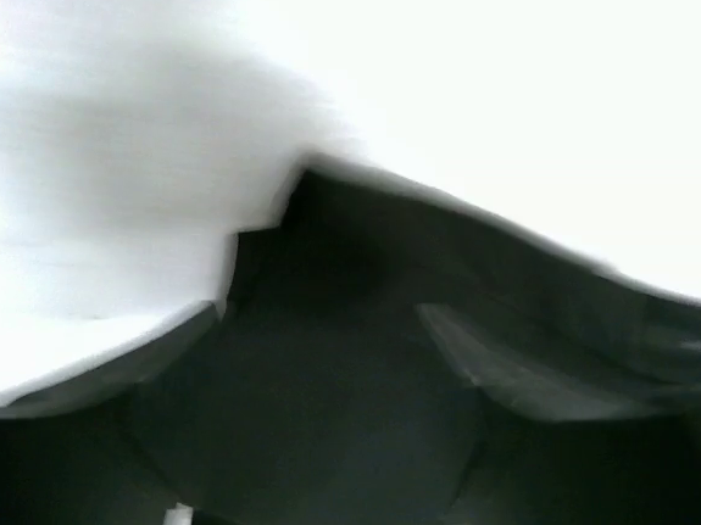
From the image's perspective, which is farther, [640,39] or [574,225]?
[574,225]

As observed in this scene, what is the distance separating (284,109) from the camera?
160 mm

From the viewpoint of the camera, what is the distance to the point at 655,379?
29.2 centimetres

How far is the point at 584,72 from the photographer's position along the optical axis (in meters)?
0.180

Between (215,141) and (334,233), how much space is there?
0.061 m

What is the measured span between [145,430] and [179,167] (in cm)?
10.1

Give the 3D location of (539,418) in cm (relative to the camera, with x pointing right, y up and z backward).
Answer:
(2.4, -2.0, -6.2)

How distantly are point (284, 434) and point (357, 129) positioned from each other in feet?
0.555

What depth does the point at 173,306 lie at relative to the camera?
0.679ft

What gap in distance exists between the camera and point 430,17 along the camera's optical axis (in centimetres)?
15.2

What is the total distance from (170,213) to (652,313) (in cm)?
27.0

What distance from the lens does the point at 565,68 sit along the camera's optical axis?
177 millimetres

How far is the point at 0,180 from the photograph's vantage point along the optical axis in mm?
151

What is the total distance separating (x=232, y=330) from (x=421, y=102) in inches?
4.94

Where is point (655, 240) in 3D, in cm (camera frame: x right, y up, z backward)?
(16.4, 1.2, -26.0)

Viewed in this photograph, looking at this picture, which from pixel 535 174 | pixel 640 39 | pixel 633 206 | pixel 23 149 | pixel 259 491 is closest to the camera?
pixel 23 149

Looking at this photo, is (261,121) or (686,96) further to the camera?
(686,96)

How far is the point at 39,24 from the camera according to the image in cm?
12.6

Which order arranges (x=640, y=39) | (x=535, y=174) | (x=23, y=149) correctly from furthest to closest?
1. (x=535, y=174)
2. (x=640, y=39)
3. (x=23, y=149)

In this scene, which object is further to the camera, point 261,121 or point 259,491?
point 259,491

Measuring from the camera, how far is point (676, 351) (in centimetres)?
29.2

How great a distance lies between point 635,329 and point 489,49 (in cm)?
19.8

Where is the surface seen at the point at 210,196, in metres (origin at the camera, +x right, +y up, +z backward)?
(-0.052, 0.024, -0.175)
